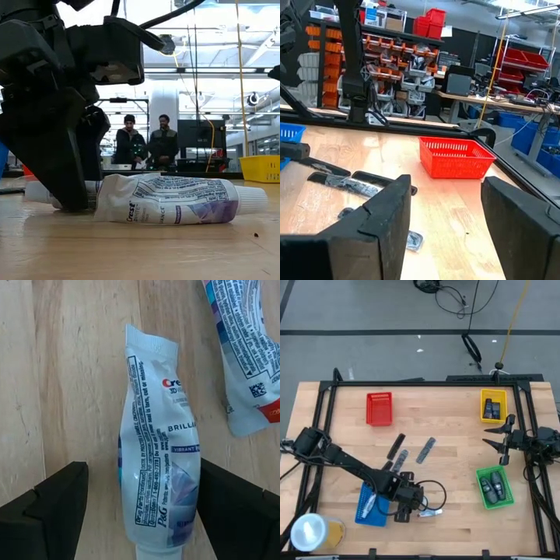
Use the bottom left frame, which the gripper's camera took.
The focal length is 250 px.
Looking at the image, how far left or right of the fingertips is the white toothpaste tube at (158, 467)?
0.005 m to the right.
